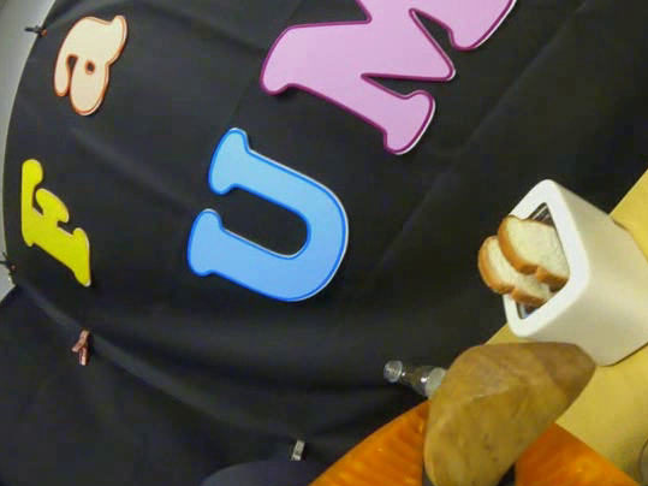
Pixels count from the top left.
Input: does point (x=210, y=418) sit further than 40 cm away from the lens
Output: yes
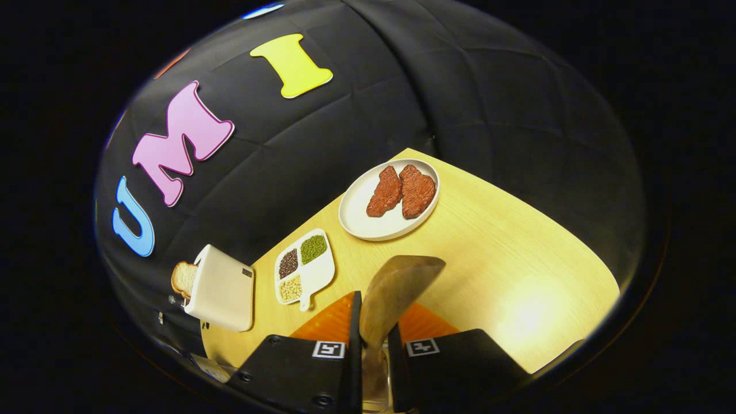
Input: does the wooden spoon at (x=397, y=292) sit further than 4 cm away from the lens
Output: yes
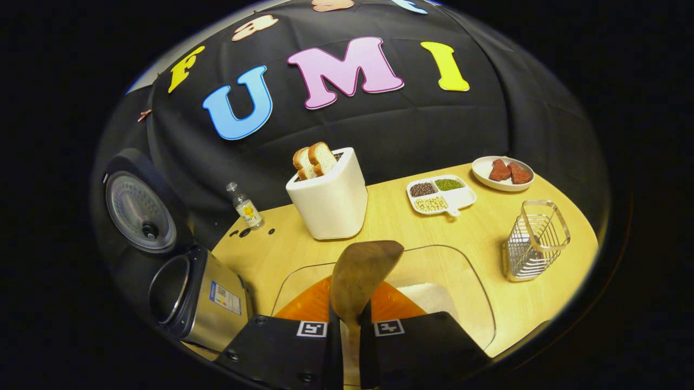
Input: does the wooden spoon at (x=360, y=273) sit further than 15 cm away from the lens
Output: no
